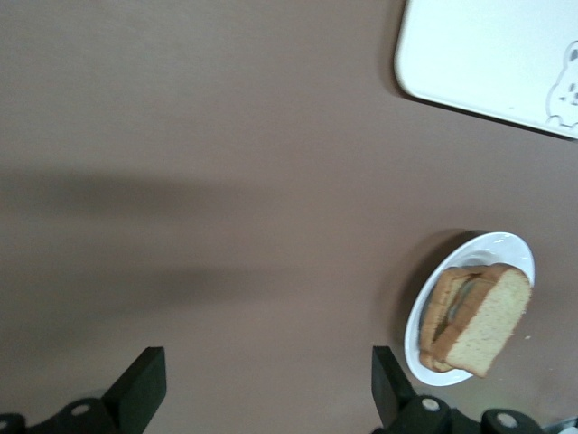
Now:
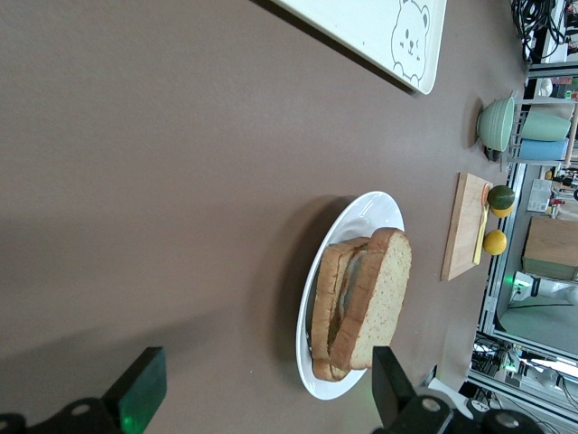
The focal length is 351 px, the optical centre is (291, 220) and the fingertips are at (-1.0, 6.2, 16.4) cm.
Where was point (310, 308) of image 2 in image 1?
[423, 311]
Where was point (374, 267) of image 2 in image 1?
[481, 293]
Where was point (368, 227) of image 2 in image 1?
[495, 259]
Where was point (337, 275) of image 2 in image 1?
[449, 292]
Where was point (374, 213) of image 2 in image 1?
[501, 249]
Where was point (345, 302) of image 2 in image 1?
[454, 314]
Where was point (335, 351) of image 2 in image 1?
[436, 347]
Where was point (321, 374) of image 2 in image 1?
[423, 362]
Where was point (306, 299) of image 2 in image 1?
[420, 304]
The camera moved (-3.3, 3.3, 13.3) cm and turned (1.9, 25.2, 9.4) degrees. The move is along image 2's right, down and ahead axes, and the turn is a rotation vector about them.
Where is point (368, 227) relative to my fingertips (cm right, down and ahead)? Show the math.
In image 1: (495, 259)
Lens distortion: small
With the camera's turn undone = (495, 259) rotated by (-1.9, -25.2, -9.4) degrees = (326, 247)
Disparity in x = 326 - 368 = -42 px
Pixels from centre = 326 - 291 = 35 px
Depth = (focal length * move right - pixels from centre * move ahead) / disparity = (351 * (-3.3) - 35 * 13.3) / (-42) = (-1158.3 - 465.5) / (-42) = -1623.8 / (-42) = 38.7 cm
Right of the camera = (x - centre x) * depth / focal length = (368 - 291) * 38.7 / 351 = 8.5 cm
Down from the camera = (y - centre y) * depth / focal length = (227 - 220) * 38.7 / 351 = 0.8 cm
Offset = (right, down, depth) - fingertips = (8.5, 0.8, 38.7) - (-1.0, 6.2, 16.4) = (9.5, -5.4, 22.3) cm
Between the fingers? no
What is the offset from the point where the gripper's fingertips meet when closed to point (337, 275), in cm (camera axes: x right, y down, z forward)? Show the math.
In image 1: (449, 292)
Lens distortion: small
With the camera's turn undone = (449, 292) rotated by (-1.9, -25.2, -9.4) degrees = (296, 285)
Disparity in x = 296 - 337 = -41 px
Pixels from centre = 296 - 291 = 5 px
Depth = (focal length * move right - pixels from centre * move ahead) / disparity = (351 * (-3.3) - 5 * 13.3) / (-41) = (-1158.3 - 66.5) / (-41) = -1224.8 / (-41) = 29.9 cm
Right of the camera = (x - centre x) * depth / focal length = (337 - 291) * 29.9 / 351 = 3.9 cm
Down from the camera = (y - centre y) * depth / focal length = (275 - 220) * 29.9 / 351 = 4.7 cm
Offset = (right, down, depth) - fingertips = (3.9, 4.7, 29.9) - (-1.0, 6.2, 16.4) = (4.9, -1.5, 13.5) cm
Between the fingers? no
